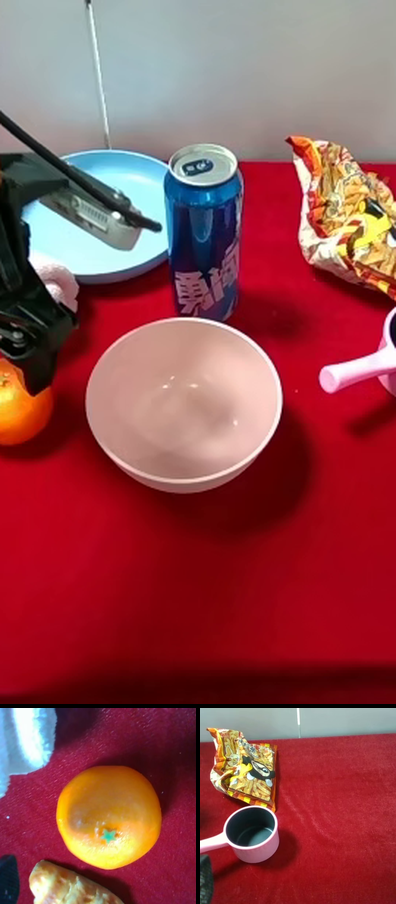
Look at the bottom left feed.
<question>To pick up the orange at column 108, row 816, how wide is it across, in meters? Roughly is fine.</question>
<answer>0.07</answer>
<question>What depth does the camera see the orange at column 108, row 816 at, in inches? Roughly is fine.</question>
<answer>6</answer>
